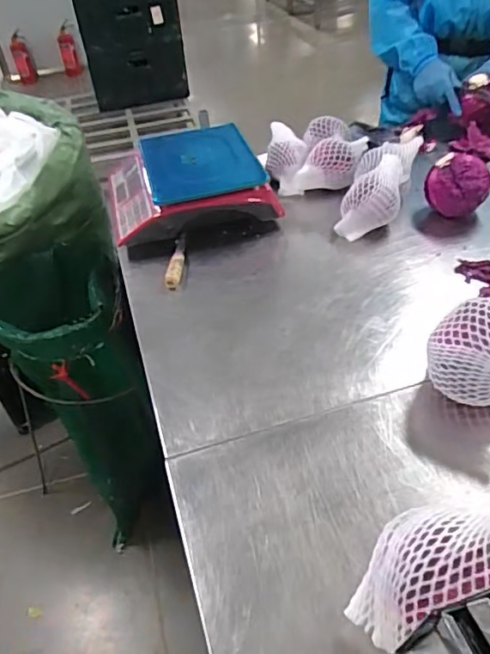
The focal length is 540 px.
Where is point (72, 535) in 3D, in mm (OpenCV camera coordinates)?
(-465, 561, 1442)

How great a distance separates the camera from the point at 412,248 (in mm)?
991

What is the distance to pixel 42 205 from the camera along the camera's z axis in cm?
114.8

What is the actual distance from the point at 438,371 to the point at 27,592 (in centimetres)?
120.2

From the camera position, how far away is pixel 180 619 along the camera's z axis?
1260 millimetres

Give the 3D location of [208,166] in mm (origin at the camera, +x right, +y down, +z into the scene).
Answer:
(-75, -332, 1110)

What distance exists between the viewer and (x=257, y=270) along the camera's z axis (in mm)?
976

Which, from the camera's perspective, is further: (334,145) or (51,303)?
(51,303)

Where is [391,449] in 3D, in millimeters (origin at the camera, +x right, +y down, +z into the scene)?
(184, 153, 681)

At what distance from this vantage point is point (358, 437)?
2.268ft

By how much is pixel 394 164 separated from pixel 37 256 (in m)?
0.839

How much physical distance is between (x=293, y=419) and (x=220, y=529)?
0.179m

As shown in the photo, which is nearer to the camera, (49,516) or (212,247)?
(212,247)

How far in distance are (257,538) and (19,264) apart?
38.86 inches

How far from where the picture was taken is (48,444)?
5.348 feet

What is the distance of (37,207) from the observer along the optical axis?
1138mm

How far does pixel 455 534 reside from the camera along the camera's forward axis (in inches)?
18.68

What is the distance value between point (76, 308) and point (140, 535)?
2.037 ft

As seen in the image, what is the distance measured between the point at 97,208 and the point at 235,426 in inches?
34.08

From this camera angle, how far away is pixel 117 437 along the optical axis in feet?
5.105

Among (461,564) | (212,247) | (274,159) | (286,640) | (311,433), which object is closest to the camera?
(461,564)

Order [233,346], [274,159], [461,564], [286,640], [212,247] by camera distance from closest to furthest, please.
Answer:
[461,564] → [286,640] → [233,346] → [212,247] → [274,159]

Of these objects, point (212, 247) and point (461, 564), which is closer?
point (461, 564)
